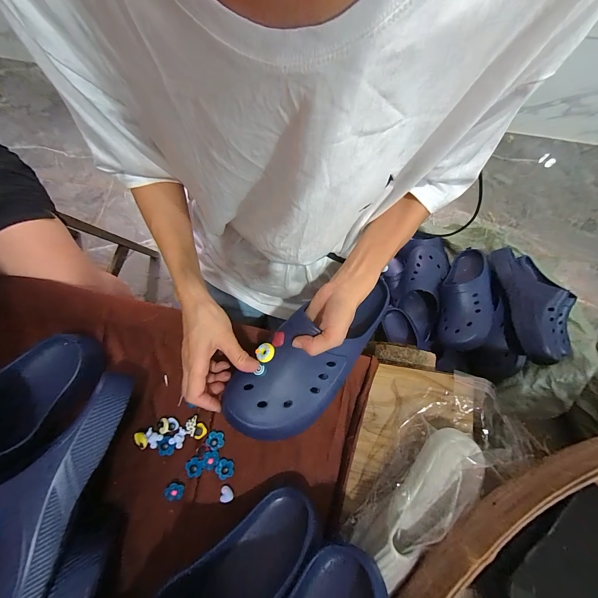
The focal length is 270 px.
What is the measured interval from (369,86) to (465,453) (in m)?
0.413

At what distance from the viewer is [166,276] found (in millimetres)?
1137

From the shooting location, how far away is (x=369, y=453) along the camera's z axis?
15.44 inches

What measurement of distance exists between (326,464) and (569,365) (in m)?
0.781

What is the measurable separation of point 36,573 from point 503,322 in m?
0.932

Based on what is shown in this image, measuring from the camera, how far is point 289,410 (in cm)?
32.9

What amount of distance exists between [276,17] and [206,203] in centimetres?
19.1

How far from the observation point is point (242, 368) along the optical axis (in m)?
0.325

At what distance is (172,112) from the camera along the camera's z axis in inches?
8.52

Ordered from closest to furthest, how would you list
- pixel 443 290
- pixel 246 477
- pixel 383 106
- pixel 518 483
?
pixel 383 106 → pixel 518 483 → pixel 246 477 → pixel 443 290

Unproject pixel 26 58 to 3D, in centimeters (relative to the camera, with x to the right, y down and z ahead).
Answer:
(-142.9, -126.4, 140.3)

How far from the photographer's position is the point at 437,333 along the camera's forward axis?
2.360ft

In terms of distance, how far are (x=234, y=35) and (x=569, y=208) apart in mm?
1875

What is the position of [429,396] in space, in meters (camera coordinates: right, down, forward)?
(0.195, 0.147, 0.402)

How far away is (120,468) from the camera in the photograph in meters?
0.383

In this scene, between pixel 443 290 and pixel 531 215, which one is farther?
pixel 531 215

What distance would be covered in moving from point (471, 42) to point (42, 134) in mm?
1998

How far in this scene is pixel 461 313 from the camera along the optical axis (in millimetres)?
683

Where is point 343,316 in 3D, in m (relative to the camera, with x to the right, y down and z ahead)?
(0.051, 0.020, 0.306)

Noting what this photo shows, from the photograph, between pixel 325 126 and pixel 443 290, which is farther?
pixel 443 290

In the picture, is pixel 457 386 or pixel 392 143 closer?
pixel 392 143

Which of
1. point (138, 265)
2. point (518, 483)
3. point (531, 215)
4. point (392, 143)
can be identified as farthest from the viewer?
point (531, 215)

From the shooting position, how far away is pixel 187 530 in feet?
1.190
